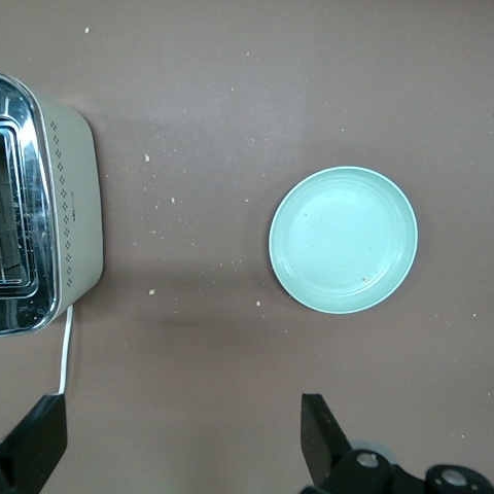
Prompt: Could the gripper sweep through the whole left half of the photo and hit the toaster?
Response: Yes

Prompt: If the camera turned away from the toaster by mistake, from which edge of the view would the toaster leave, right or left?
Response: Left

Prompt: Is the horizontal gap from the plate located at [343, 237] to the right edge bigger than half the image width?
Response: No

